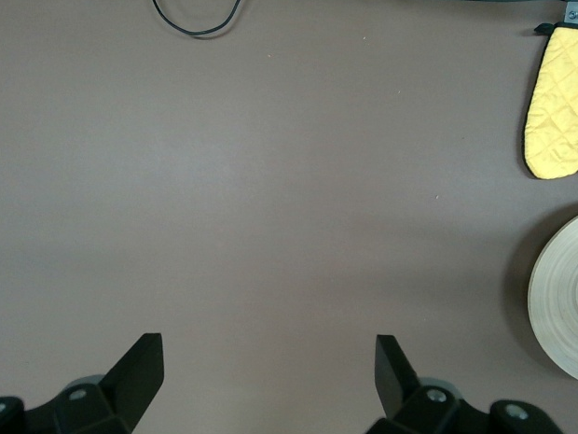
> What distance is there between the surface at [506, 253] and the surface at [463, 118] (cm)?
Just about 23.3 centimeters.
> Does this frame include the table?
Yes
